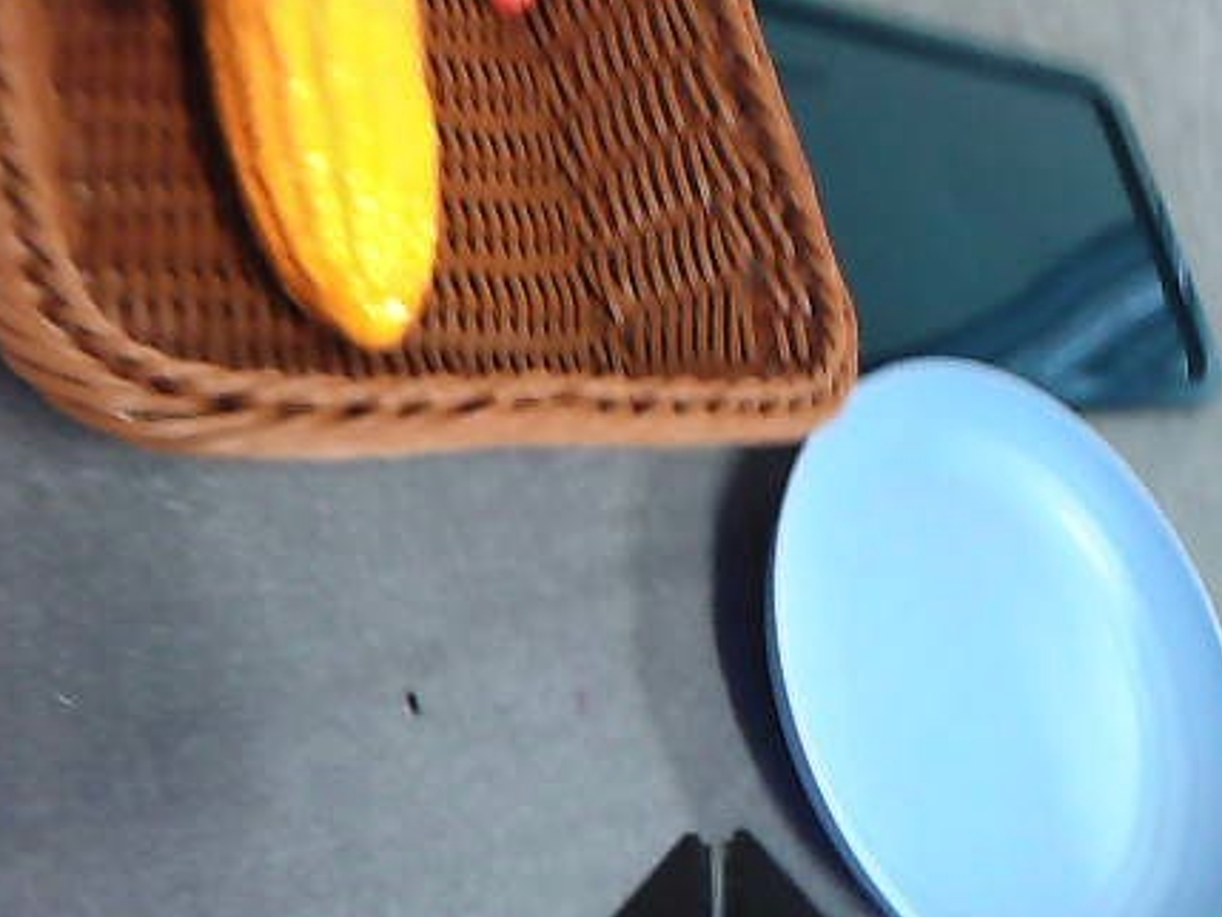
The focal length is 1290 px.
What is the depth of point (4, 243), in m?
0.21
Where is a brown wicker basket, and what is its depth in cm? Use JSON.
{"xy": [616, 246], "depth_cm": 35.3}
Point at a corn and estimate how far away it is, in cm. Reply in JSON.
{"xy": [320, 86], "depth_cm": 26.8}
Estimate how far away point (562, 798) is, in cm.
30.9
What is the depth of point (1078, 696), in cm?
43.5
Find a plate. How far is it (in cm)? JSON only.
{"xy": [1012, 684], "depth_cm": 41.7}
